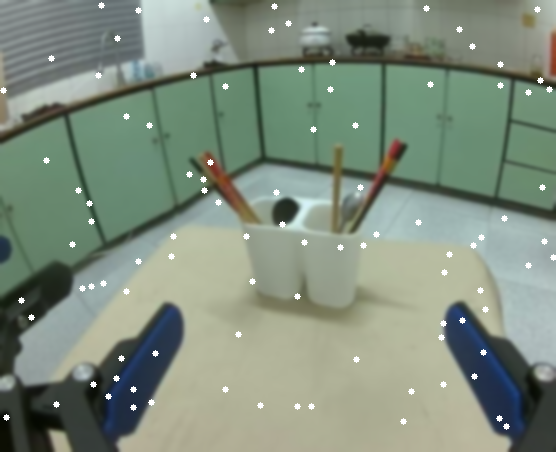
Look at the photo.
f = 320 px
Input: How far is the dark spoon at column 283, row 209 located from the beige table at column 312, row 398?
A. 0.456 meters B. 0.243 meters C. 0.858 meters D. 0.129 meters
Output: B.
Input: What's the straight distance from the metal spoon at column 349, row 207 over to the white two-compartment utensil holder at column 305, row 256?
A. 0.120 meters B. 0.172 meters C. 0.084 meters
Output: C.
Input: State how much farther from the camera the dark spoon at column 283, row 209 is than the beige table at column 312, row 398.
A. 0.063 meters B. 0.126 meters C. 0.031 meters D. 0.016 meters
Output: B.
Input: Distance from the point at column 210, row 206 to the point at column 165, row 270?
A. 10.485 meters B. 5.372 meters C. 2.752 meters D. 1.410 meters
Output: D.
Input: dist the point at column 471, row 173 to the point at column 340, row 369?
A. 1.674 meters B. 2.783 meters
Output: A.
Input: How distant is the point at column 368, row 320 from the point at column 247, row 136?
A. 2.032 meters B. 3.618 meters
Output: A.
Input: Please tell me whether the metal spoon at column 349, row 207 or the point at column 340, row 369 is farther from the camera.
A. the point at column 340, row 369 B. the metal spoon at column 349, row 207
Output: B.
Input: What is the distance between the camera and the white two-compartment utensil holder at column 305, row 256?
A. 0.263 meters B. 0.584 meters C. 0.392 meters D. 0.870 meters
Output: C.
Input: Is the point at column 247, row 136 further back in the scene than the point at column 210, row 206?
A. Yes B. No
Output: A.
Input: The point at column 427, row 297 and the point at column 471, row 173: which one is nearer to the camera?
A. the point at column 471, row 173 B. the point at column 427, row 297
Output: B.
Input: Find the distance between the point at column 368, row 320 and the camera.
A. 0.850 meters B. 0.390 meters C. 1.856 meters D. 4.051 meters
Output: B.
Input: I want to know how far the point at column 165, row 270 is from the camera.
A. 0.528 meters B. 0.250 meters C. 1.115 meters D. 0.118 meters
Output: A.
